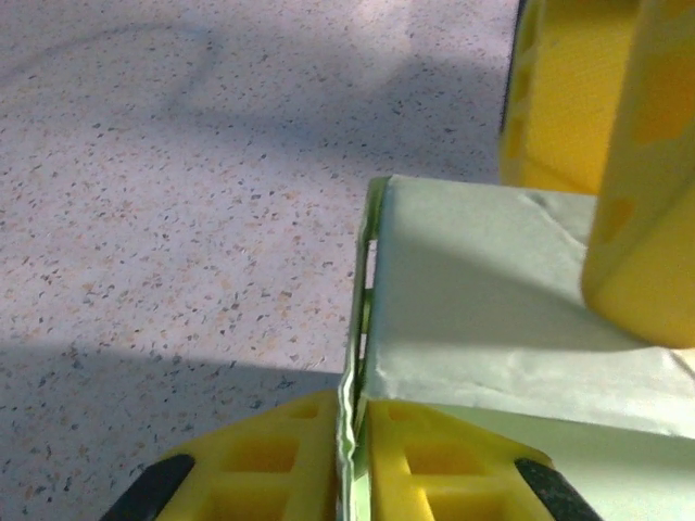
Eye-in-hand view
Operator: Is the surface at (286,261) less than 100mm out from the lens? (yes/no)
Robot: no
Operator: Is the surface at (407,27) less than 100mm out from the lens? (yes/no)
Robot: no
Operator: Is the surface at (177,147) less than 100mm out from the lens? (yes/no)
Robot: no
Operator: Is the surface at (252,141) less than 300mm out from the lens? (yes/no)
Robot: yes
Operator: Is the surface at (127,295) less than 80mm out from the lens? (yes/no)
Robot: no
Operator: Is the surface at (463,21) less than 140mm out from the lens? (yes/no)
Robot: no
